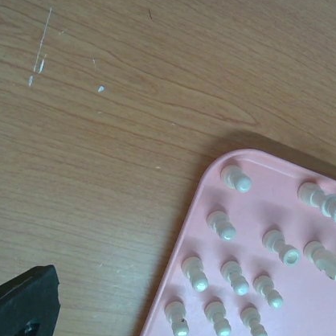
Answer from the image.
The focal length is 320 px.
the plain pink rounded tray seen at (325, 324) position wrt fingertips (mm): right 111, then down 172, then forward 127
